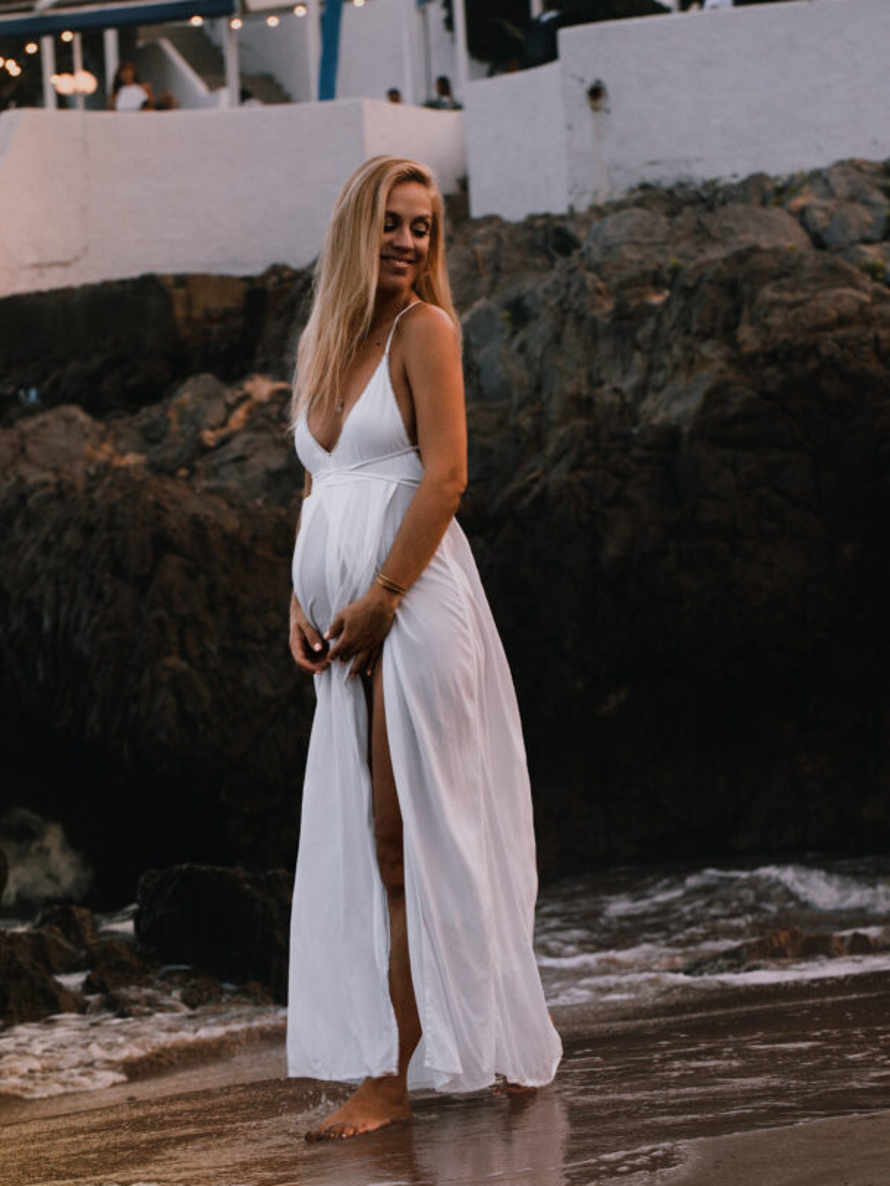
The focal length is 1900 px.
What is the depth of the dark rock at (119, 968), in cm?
766.2
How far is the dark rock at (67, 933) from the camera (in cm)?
836.7
